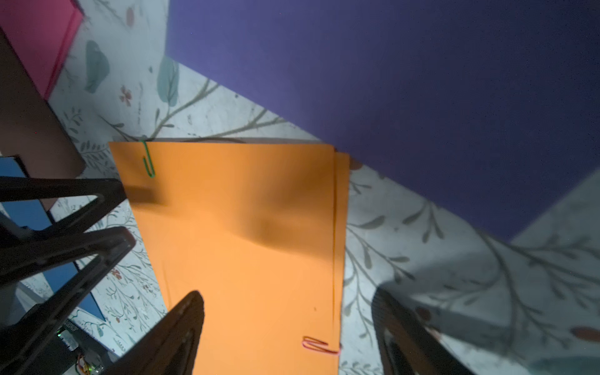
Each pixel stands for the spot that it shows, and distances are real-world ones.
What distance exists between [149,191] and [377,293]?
144 mm

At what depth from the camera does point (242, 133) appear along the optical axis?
95 millimetres

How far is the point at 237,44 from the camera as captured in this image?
0.083 m

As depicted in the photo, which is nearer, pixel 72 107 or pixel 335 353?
pixel 335 353

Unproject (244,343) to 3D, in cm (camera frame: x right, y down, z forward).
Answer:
(-3.3, 10.7, 15.2)

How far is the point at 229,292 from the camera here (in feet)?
0.453

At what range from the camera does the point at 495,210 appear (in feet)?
0.217

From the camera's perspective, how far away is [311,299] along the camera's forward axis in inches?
4.37

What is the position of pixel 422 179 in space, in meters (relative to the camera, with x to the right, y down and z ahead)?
(0.045, -0.002, 0.072)

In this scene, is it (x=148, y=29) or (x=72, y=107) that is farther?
(x=72, y=107)

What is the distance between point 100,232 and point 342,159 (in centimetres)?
13.7

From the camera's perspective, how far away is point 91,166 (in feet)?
0.529

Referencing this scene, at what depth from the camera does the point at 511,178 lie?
6.2 cm

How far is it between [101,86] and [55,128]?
3.12 inches

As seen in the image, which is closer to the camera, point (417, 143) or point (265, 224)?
point (417, 143)

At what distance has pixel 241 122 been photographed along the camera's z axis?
94 mm

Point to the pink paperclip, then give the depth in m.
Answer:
(320, 347), 0.120 m

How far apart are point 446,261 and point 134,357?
4.15 inches
